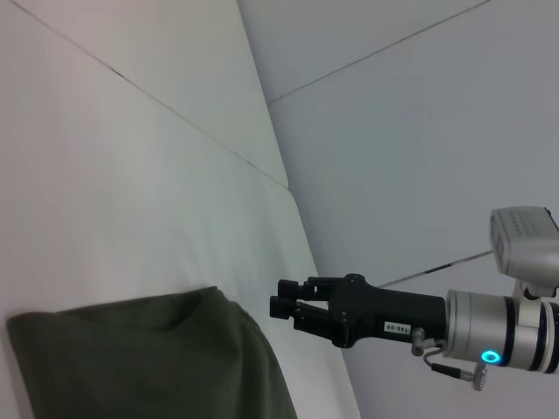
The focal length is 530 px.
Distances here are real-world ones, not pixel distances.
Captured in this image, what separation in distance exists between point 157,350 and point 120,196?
4.74 inches

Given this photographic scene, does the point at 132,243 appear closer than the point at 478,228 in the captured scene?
Yes

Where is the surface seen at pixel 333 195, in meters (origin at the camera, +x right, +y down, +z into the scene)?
(0.101, -0.029, 0.901)

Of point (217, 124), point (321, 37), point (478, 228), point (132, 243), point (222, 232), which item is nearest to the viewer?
point (132, 243)

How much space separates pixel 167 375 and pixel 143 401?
3.2 cm

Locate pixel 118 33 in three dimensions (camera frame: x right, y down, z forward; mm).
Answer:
(-149, -172, 514)

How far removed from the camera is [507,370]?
30.25 inches

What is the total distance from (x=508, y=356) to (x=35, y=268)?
0.369 metres

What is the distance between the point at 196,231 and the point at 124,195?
4.29 inches

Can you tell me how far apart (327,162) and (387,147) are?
10.3 cm

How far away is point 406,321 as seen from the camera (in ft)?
1.554

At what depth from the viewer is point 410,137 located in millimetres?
864

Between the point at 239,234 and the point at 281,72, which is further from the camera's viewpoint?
the point at 281,72

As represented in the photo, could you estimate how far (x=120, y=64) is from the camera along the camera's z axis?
19.42 inches

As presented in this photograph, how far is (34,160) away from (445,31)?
72.8 centimetres

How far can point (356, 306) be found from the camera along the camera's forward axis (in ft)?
1.601

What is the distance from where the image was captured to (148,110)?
513mm

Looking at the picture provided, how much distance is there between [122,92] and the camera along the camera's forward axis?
479 mm

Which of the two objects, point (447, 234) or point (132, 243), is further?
point (447, 234)

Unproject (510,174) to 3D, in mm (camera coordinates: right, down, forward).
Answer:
(352, -58, 799)

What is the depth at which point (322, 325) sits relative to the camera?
50.1cm

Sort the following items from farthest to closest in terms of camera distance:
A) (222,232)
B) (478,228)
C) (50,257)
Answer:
(478,228) → (222,232) → (50,257)

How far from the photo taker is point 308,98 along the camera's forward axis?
3.102 ft
